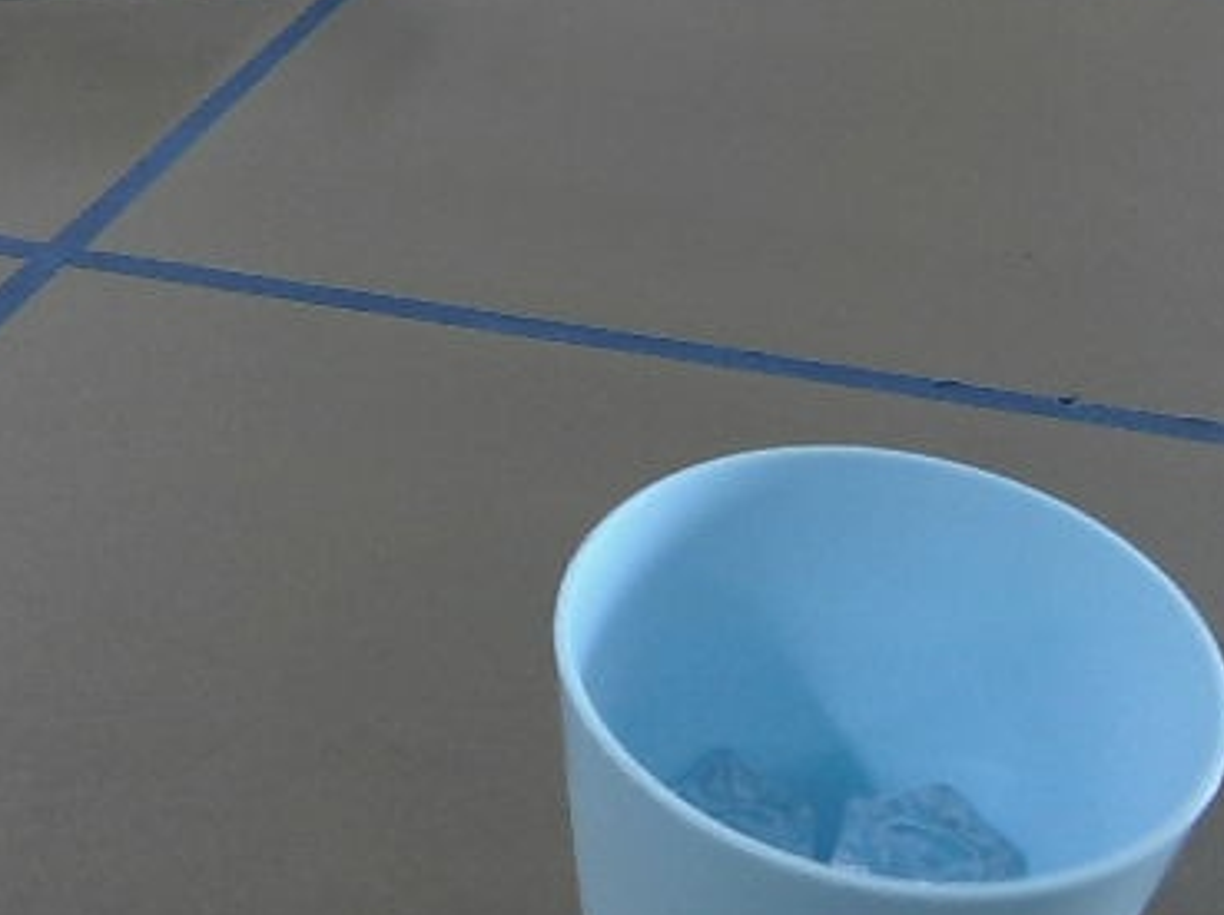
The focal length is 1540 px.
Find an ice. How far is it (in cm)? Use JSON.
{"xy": [920, 833], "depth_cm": 21.6}
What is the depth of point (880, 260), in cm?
44.2
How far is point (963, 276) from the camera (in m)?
0.435
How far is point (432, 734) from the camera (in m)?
0.279
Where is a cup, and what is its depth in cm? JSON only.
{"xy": [877, 624], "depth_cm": 21.6}
